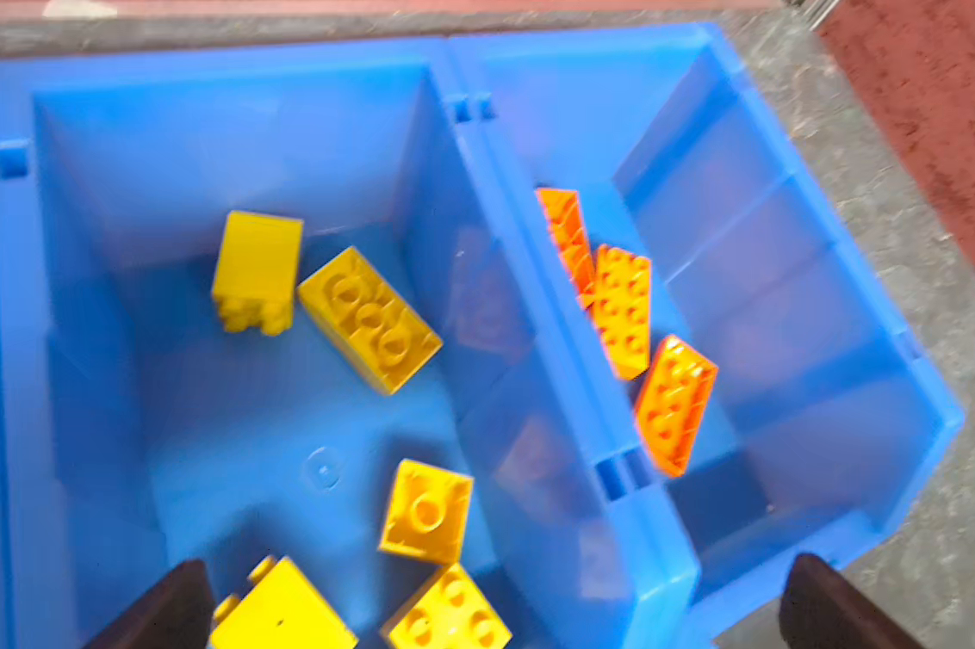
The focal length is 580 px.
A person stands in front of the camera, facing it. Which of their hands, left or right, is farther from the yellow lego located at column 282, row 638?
Left
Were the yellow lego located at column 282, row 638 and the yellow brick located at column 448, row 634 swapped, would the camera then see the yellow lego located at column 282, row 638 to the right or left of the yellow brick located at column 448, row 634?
Right
